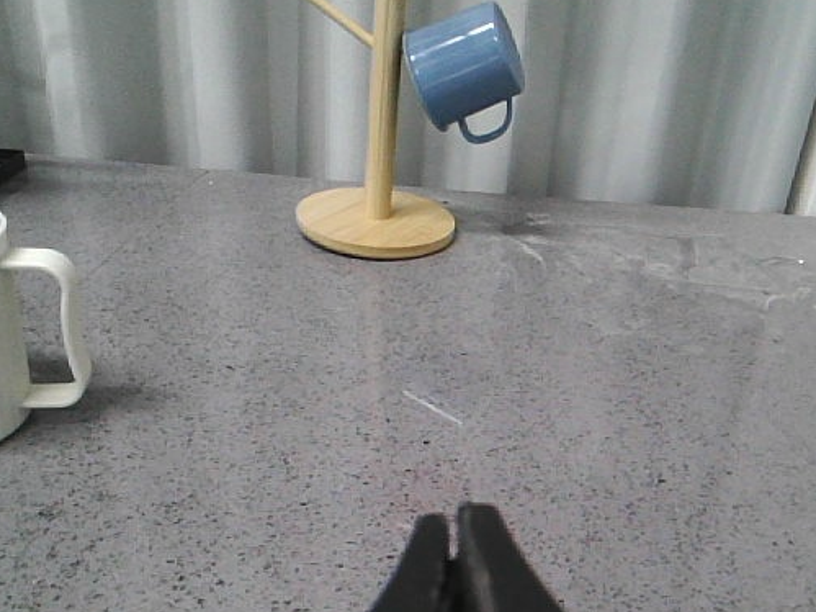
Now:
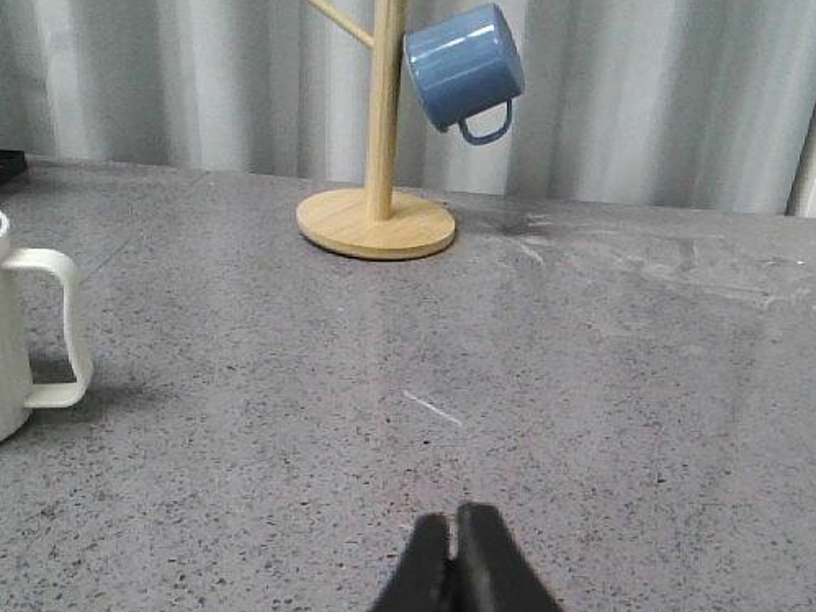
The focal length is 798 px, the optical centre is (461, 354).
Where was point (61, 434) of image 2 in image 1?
[59, 434]
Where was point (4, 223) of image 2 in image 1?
[2, 222]
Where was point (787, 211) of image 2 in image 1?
[787, 210]
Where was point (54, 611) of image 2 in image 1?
out of view
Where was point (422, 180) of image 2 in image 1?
[422, 179]
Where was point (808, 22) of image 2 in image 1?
[809, 20]
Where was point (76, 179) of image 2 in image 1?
[74, 178]
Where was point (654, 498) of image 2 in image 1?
[655, 498]
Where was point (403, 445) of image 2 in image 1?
[402, 445]
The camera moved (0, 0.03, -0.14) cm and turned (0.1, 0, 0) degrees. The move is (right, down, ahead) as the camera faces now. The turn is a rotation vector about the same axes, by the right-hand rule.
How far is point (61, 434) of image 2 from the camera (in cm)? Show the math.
Same point in image 1: (59, 434)
Lens distortion: small
Without the rotation = (59, 434) rotated by (-0.1, 0, 0) degrees = (59, 435)
Shift in x = 59 − 61 = -2 px, too small to triangulate
Estimated depth ≈ 37.0 cm
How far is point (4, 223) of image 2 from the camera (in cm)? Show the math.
Same point in image 1: (2, 222)
Lens distortion: small
Without the rotation = (2, 222) rotated by (-0.1, 0, 0) degrees = (2, 223)
Shift in x = 2 − 4 = -2 px, too small to triangulate
Estimated depth ≈ 34.4 cm
